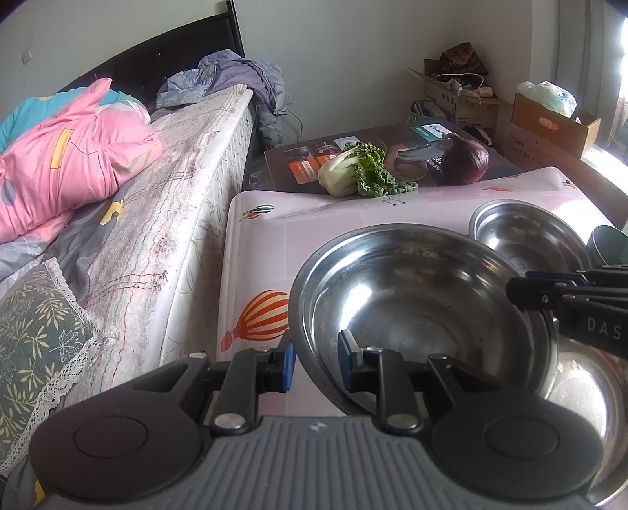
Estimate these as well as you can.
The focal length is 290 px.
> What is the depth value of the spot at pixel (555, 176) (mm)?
Its depth is about 432 millimeters.
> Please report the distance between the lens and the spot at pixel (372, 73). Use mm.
The depth is 1400 millimeters.
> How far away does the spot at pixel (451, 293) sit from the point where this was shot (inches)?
7.5 inches from the camera.
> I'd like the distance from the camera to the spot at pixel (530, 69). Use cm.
It's about 86.1 centimeters away.
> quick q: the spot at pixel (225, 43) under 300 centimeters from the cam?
Yep.
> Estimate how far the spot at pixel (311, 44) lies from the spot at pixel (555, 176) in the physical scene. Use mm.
My estimate is 1414 millimeters.
